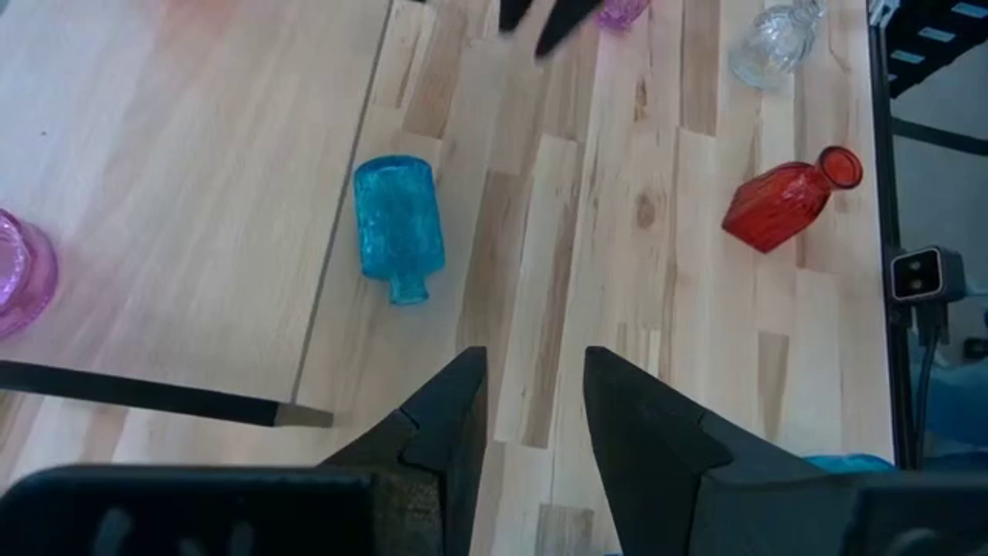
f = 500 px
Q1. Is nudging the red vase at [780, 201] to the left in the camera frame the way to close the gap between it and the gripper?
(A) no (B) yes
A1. (B) yes

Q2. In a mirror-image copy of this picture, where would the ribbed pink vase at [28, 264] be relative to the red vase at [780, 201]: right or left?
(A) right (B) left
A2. (A) right

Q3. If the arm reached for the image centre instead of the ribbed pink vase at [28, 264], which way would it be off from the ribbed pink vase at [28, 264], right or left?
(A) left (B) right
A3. (B) right

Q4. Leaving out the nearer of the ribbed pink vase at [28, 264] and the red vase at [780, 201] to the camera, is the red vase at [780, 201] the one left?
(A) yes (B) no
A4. (A) yes

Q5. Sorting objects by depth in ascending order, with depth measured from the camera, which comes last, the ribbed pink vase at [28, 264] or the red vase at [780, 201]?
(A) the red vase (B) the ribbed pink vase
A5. (A) the red vase

